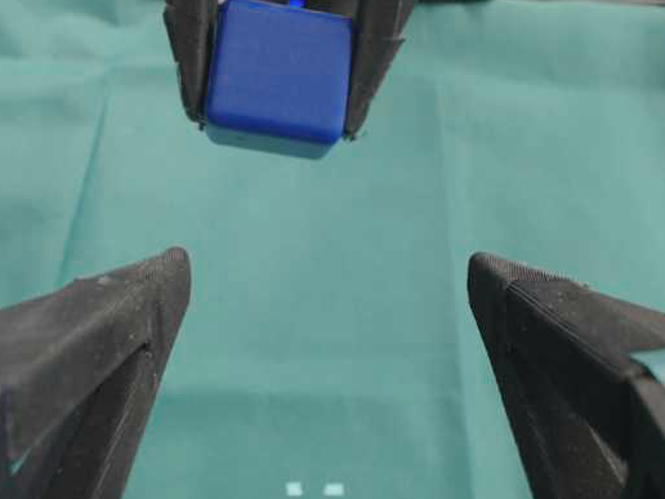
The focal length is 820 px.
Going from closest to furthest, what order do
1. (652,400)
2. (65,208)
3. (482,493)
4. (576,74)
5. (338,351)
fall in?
(652,400), (482,493), (338,351), (65,208), (576,74)

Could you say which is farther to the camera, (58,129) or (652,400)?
(58,129)

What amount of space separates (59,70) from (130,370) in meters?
0.497

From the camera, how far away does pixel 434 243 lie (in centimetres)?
51.6

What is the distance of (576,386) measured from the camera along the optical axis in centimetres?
11.4

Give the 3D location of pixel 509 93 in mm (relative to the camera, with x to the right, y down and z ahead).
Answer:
(129, -114, 597)

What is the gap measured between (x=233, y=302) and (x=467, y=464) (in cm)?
16.0

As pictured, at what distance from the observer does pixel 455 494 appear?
42.4 cm

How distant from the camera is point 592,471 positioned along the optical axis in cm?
12.8

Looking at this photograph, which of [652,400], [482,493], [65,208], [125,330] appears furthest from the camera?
[65,208]

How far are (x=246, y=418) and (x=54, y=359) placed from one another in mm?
350

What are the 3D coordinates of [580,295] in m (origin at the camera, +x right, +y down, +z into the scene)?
(0.039, 0.007, 0.130)

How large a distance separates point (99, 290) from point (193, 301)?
0.357m

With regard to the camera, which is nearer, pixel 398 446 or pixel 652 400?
pixel 652 400

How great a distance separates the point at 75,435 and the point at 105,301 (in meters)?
0.024

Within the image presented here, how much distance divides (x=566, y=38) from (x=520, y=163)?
0.135m

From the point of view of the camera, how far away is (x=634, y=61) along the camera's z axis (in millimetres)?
622

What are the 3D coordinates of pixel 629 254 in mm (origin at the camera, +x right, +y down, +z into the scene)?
(187, 3, 521)

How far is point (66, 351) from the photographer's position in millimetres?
104

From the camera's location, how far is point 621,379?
99 millimetres

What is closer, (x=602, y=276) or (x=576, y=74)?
(x=602, y=276)

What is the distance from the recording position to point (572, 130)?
0.580 m

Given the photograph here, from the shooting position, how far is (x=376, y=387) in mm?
456
